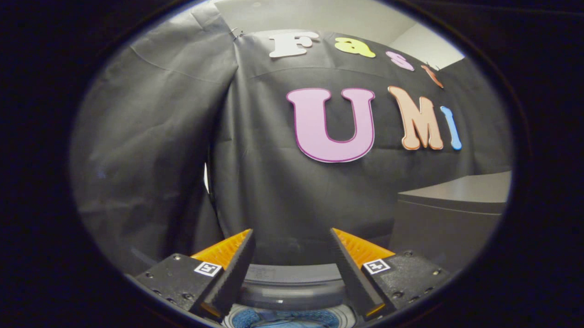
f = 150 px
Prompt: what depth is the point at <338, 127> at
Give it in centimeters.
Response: 33.8 cm

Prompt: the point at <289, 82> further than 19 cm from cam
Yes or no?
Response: yes

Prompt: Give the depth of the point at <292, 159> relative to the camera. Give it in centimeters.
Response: 33.5 cm

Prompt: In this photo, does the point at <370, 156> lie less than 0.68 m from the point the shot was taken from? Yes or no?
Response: yes

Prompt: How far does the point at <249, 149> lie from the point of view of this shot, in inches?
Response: 13.6 in

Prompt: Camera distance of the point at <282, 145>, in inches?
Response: 13.5 in

